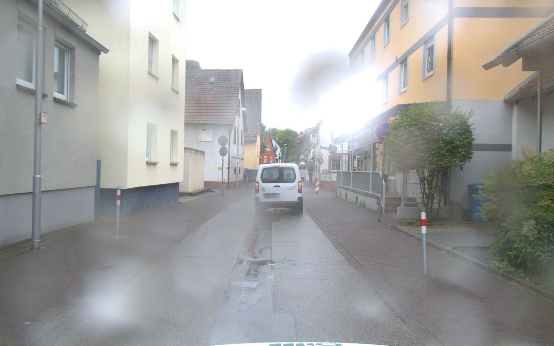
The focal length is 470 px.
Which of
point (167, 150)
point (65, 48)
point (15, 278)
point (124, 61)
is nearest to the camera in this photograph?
point (15, 278)

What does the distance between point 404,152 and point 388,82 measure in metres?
10.2

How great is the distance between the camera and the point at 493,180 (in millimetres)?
7126

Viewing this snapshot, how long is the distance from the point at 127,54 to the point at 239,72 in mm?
28325

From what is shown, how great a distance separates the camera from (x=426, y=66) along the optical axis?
1696cm

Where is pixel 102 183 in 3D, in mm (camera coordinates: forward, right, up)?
(13323, -5109, -361)

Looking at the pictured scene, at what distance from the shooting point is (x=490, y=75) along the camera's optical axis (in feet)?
46.0

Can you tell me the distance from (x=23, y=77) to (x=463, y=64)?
11681mm

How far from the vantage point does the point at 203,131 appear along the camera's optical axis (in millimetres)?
38188

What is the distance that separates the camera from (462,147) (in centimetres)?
1284

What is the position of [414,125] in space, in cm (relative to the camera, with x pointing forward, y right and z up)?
(1270, 362, 117)

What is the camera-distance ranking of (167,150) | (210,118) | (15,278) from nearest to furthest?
(15,278) → (167,150) → (210,118)

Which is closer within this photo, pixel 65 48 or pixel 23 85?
pixel 23 85

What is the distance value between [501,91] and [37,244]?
1282cm

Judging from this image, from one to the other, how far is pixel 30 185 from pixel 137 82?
5.85 meters

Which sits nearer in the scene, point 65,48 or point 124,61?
point 65,48

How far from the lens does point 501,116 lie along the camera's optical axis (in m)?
14.0

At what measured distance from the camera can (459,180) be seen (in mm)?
14046

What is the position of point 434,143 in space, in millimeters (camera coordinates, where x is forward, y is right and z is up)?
(12362, 4070, 670)

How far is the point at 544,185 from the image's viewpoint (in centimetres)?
635

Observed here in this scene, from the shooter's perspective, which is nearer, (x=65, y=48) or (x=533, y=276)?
(x=533, y=276)

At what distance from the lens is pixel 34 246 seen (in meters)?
8.15

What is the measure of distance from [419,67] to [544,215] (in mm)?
12495
